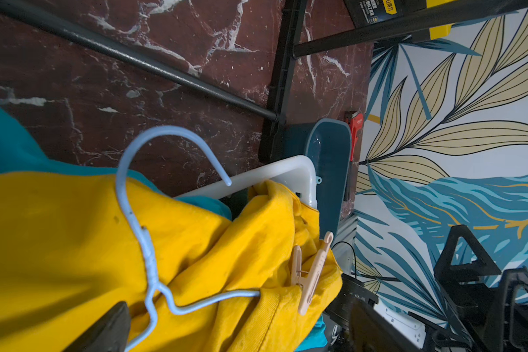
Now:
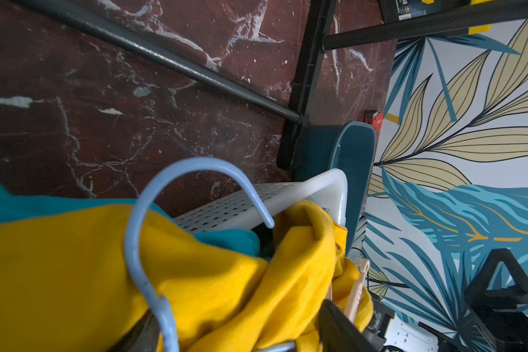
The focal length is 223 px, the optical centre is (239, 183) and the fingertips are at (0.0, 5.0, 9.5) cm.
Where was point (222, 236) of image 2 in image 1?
[193, 199]
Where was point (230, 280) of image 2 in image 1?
[198, 227]
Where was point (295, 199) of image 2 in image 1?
[261, 177]
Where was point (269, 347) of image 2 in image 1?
[236, 290]
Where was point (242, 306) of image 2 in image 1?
[210, 248]
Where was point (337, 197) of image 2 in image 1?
[307, 182]
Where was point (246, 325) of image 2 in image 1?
[211, 262]
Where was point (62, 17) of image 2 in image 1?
[69, 36]
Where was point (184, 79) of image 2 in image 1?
[170, 84]
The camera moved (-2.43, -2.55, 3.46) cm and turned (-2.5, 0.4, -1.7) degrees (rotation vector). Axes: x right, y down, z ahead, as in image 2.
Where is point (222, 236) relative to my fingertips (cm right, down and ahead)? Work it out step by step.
Same point in image 1: (193, 199)
Lens distortion: small
Without the rotation = (193, 199) rotated by (2.5, -0.4, 1.7) degrees = (191, 188)
Shift in y = 188 - 236 = -48 px
Pixels from centre = 188 - 183 = 5 px
Depth = (focal length · move down - pixels from centre · move ahead) / shift = (223 · (-2.55) - 5 · 3.46) / (-48) = (-568.65 - 17.3) / (-48) = -585.95 / (-48) = 12.2 cm
Right of the camera ≈ -0.9 cm
Down from the camera ≈ 2.7 cm
From the fingertips = (right, down, depth) - fingertips = (-0.9, 2.7, 12.2) - (0.0, 5.0, 9.5) = (-0.9, -2.3, 2.7) cm
Between the fingers? no
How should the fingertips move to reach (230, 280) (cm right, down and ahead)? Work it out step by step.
Same point in image 1: (198, 227)
Lens distortion: small
Without the rotation = (198, 227) rotated by (2.5, -0.4, 1.7) degrees = (196, 216)
Shift in y = 216 - 280 = -64 px
Pixels from centre = 216 - 183 = 33 px
Depth = (focal length · move down - pixels from centre · move ahead) / shift = (223 · (-2.55) - 33 · 3.46) / (-64) = (-568.65 - 114.18) / (-64) = -682.83 / (-64) = 10.7 cm
Right of the camera ≈ -0.4 cm
Down from the camera ≈ 4.4 cm
From the fingertips = (right, down, depth) - fingertips = (-0.4, 4.4, 10.7) - (0.0, 5.0, 9.5) = (-0.4, -0.6, 1.2) cm
Between the fingers? maybe
